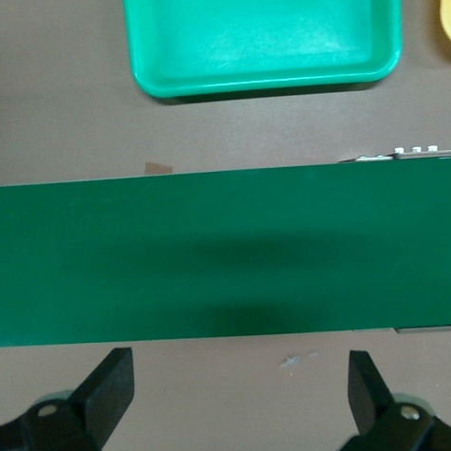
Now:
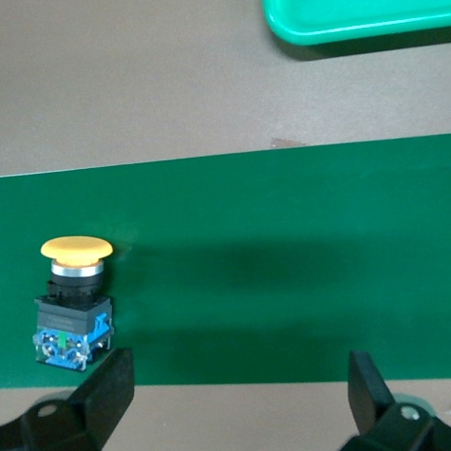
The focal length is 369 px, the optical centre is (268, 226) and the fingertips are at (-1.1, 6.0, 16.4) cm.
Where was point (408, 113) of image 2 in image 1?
[245, 146]
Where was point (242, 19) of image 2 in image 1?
[120, 72]
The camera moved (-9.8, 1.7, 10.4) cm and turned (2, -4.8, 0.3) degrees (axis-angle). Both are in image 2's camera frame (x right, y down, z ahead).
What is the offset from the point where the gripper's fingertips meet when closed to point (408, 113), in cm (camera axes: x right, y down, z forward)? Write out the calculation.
Same point in image 1: (245, 146)
Lens distortion: small
With the camera's turn undone = (245, 146) rotated by (-2, 4.8, -0.3) degrees = (276, 160)
Shift in x = 276 - 408 = -132 px
Pixels from centre = 276 - 268 = 8 px
Depth = (focal length × move right - pixels from centre × move ahead) / shift = (369 × (-9.8) - 8 × 10.4) / (-132) = (-3616.2 - 83.2) / (-132) = -3699.4 / (-132) = 28.0 cm
Right of the camera ≈ 10.8 cm
Down from the camera ≈ -8.7 cm
From the fingertips = (right, down, depth) - fingertips = (10.8, -8.7, 28.0) - (-1.1, 6.0, 16.4) = (11.9, -14.7, 11.6) cm
Between the fingers? no
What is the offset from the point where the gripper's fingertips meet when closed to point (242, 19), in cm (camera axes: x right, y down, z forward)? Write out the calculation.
Same point in image 1: (120, 72)
Lens distortion: small
With the camera's turn undone = (120, 72) rotated by (-2, 4.8, -0.3) degrees = (156, 92)
Shift in x = 156 - 242 = -86 px
Pixels from centre = 156 - 268 = -112 px
Depth = (focal length × move right - pixels from centre × move ahead) / shift = (369 × (-9.8) - (-112) × 10.4) / (-86) = (-3616.2 - (-1164.8)) / (-86) = -2451.4 / (-86) = 28.5 cm
Right of the camera ≈ -2.0 cm
Down from the camera ≈ -16.1 cm
From the fingertips = (right, down, depth) - fingertips = (-2.0, -16.1, 28.5) - (-1.1, 6.0, 16.4) = (-0.9, -22.1, 12.1) cm
Between the fingers? no
